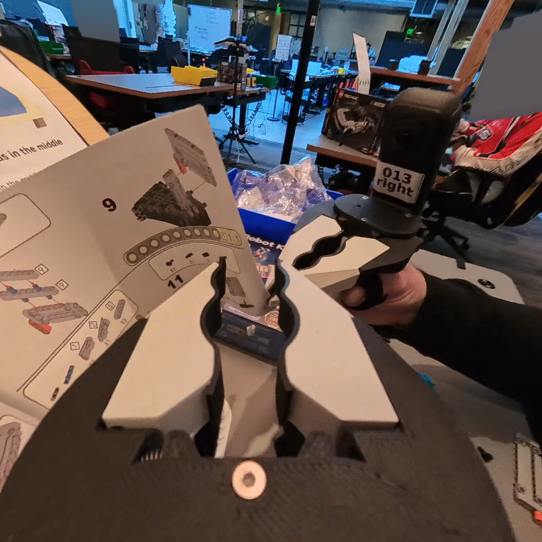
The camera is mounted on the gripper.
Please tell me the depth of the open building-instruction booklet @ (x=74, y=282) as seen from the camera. I'd estimate 14.0 centimetres.
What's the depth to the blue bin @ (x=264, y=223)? 53.5 centimetres or so.
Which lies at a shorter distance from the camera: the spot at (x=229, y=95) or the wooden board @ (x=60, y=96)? The wooden board @ (x=60, y=96), by the look of it.
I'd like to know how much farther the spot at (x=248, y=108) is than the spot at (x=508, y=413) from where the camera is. Close to 429.3 centimetres.
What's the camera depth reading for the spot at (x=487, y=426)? Roughly 36.4 centimetres.
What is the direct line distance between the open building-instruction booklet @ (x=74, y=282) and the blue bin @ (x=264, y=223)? Around 41.6 centimetres.
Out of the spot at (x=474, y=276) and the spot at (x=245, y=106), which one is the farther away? It's the spot at (x=245, y=106).
